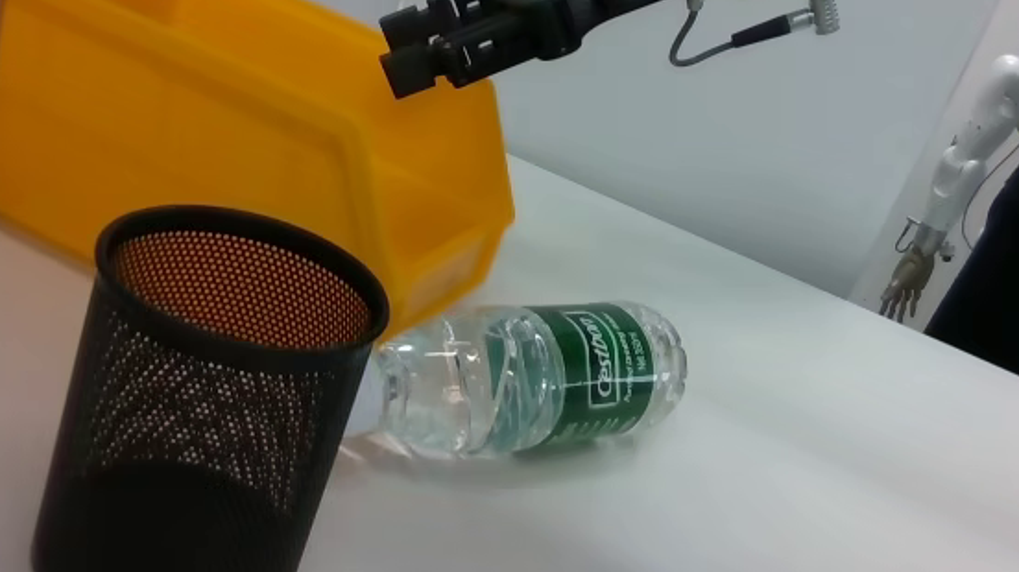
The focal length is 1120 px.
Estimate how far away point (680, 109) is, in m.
0.83
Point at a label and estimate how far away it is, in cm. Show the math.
Pixel: (604, 344)
Endpoints: (588, 305), (601, 435)
Span in pixels = √((601 - 588)² + (435 - 305)²) = 131 px
Real span ≈ 5.6 cm
Depth = focal length · real span / span in pixels = 1120 · 5.6 / 131 = 47.9 cm
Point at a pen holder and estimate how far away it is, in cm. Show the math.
Pixel: (174, 523)
Endpoints: (67, 403), (332, 459)
Span in pixels = √((332 - 67)² + (459 - 403)²) = 271 px
Real span ≈ 7.4 cm
Depth = focal length · real span / span in pixels = 1120 · 7.4 / 271 = 30.6 cm
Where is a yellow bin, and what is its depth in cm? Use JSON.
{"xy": [165, 80], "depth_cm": 45.2}
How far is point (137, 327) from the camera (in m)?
0.29
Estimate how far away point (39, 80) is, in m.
0.48
